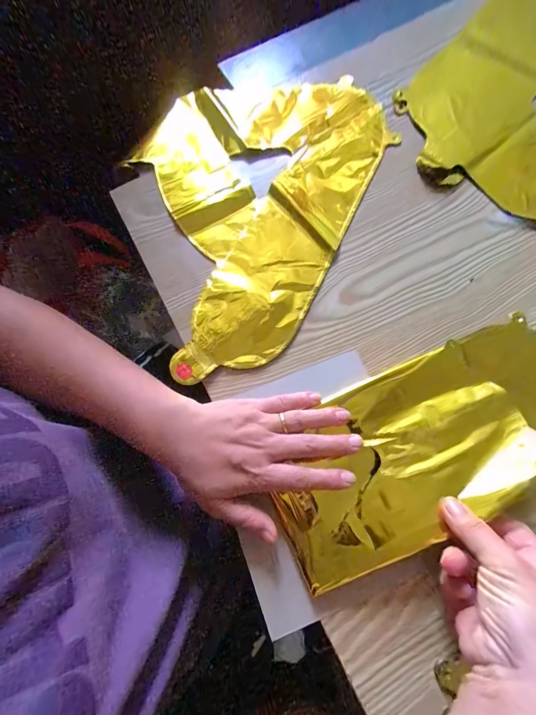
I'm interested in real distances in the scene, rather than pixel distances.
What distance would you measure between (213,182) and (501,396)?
0.37m

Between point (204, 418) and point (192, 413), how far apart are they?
0.01m

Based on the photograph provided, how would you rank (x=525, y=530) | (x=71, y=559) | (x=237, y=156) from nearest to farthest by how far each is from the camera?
(x=71, y=559)
(x=525, y=530)
(x=237, y=156)

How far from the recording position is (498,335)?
309 mm

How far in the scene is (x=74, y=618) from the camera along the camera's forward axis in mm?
172

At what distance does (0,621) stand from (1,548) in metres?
0.03

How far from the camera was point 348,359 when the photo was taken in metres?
0.31

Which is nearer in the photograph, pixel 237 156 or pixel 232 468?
pixel 232 468

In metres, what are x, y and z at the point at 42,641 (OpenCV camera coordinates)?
(-0.111, 0.140, 0.156)

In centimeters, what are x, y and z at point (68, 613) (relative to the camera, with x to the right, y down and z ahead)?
(-10.7, 13.8, 17.0)

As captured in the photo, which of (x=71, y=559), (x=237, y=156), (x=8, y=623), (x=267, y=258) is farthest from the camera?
(x=237, y=156)

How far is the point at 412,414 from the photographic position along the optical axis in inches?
11.22

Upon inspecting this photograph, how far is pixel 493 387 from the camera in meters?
0.29

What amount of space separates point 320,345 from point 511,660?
0.24 meters

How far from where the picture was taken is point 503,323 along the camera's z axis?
314 mm

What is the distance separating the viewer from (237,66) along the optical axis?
47.0 cm

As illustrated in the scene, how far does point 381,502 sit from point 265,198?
328 millimetres

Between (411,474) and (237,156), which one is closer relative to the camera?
(411,474)

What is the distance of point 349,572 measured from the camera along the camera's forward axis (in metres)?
0.25

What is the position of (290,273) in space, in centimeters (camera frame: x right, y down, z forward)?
(2.4, -9.0, 34.0)

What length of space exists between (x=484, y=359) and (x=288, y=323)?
0.618 ft

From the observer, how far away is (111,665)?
0.18m

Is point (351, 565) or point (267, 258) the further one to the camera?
point (267, 258)
